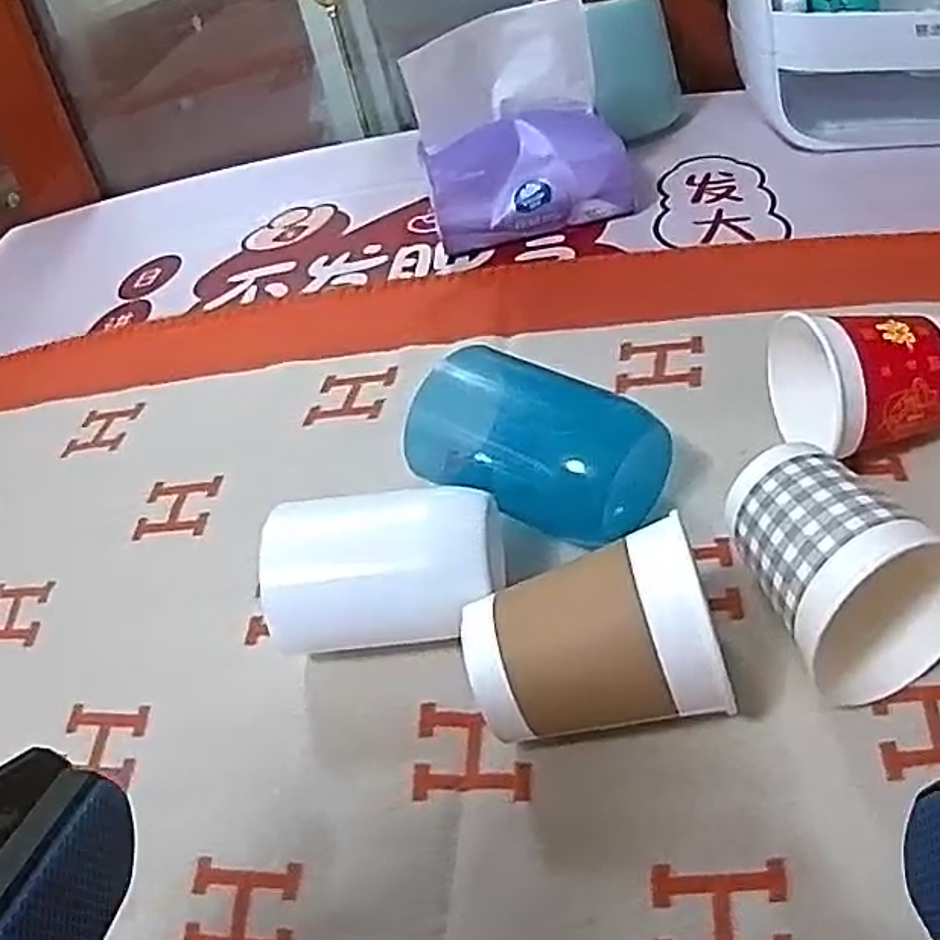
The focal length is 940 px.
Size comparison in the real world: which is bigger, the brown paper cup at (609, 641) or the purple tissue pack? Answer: purple tissue pack
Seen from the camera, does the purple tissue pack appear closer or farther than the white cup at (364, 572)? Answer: farther
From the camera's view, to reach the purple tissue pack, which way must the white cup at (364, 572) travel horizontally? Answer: right
